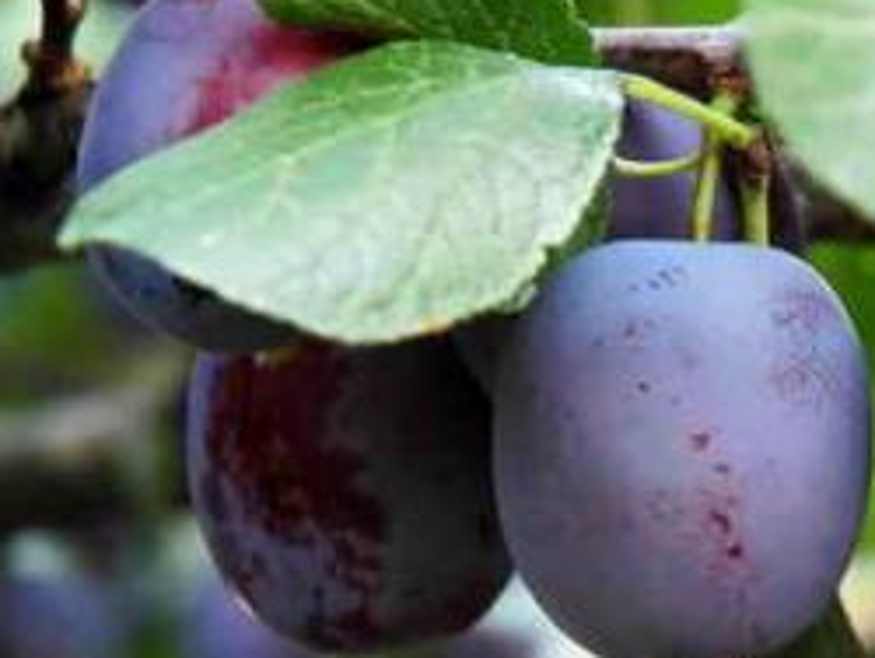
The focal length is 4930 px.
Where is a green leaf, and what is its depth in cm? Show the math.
Position in the image: (372, 190)
Edge pixels: (71, 246), (610, 141)
Size in pixels = √((610 − 71)² + (246 − 141)²) = 549 px
Physical size ≈ 5.4 cm
Distance from the camera = focal length × physical size ÷ size in pixels = 4930 × 5.4 ÷ 549 = 48.5 cm
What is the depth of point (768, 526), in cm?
51.1
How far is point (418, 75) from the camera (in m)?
0.500
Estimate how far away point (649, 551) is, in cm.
50.7
